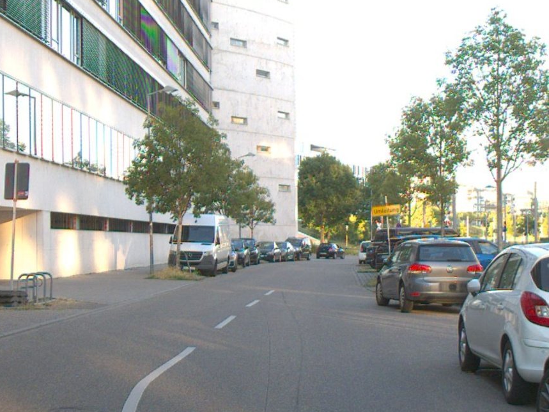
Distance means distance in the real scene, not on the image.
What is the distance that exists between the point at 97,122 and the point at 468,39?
20396 millimetres

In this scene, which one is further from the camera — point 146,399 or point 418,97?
point 418,97

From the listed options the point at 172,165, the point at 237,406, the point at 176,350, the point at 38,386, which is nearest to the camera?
the point at 237,406

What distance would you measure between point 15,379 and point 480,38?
19058 mm

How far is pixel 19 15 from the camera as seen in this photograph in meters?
32.8

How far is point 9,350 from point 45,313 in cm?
663

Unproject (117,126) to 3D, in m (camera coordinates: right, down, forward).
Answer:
(-7.28, -3.48, 47.47)

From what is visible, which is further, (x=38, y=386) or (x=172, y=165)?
(x=172, y=165)

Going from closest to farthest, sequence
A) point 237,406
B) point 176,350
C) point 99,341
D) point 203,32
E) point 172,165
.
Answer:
point 237,406
point 176,350
point 99,341
point 172,165
point 203,32

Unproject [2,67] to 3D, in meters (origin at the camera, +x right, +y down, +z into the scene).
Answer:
(-8.30, -4.02, 31.32)

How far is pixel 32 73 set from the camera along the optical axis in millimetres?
34450

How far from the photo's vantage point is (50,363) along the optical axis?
12.8 m

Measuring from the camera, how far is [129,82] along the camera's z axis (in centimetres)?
5064

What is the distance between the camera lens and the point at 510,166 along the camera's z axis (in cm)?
2696

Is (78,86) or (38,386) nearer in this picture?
(38,386)

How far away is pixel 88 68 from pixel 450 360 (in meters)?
31.4

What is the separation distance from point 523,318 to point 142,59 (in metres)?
46.4

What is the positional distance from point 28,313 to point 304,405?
1247 cm

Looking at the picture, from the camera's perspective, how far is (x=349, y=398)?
10106 mm

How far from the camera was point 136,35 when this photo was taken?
5201 centimetres

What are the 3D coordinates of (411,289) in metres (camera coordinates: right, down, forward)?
(2.85, 1.65, 21.52)

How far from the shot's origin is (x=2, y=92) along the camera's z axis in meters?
31.5

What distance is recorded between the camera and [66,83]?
3881 cm
